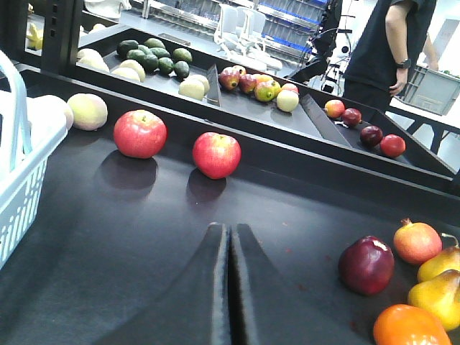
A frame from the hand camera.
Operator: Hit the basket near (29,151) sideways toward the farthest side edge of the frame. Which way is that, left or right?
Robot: right
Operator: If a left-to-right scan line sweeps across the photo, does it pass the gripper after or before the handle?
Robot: after
